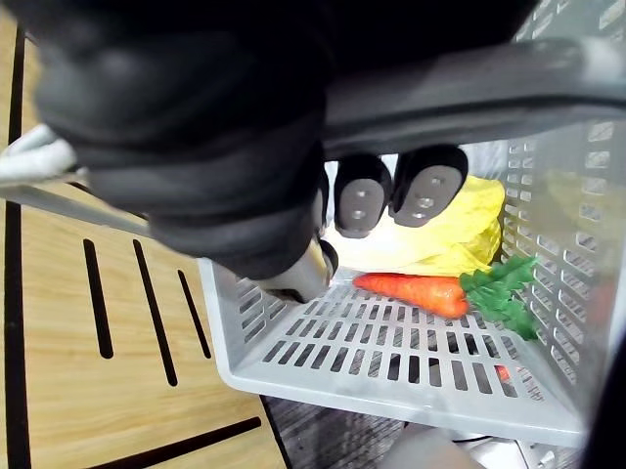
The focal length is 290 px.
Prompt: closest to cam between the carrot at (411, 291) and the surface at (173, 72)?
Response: The surface at (173, 72) sits closer.

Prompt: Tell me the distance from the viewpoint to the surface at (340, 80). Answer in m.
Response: Approximately 0.066 metres.

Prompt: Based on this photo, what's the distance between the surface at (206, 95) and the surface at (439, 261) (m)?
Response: 0.295 metres or so.

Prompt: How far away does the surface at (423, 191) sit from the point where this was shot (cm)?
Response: It's about 9.7 centimetres away.

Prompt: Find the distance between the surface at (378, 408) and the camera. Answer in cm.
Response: That's 22.1 centimetres.

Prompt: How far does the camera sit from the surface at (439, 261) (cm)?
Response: I'd say 29.5 centimetres.

